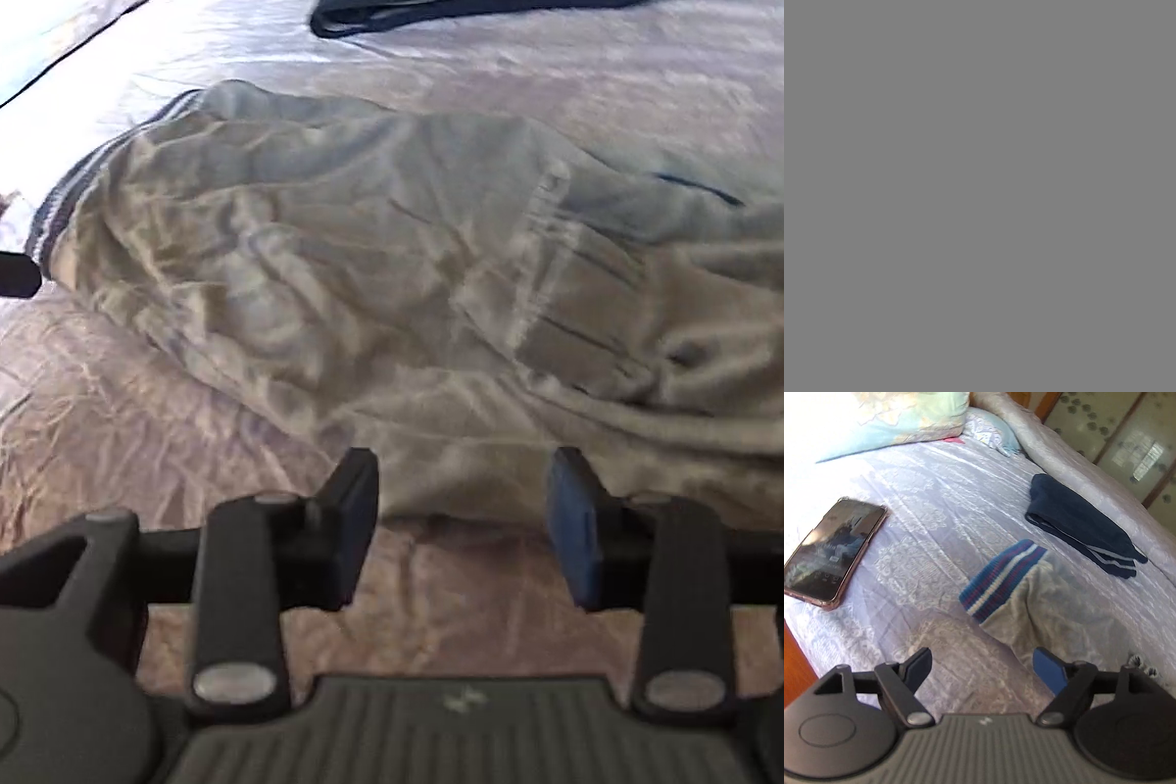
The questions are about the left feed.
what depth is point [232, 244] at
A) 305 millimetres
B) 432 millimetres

A

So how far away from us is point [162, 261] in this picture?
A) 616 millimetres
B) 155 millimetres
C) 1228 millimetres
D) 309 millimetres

D

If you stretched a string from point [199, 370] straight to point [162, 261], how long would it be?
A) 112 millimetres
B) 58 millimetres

B

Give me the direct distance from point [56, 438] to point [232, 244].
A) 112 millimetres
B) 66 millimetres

A

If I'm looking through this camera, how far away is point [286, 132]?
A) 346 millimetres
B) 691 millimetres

A

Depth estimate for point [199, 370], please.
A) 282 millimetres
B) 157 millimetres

A

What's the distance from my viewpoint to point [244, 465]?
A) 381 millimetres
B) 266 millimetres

B

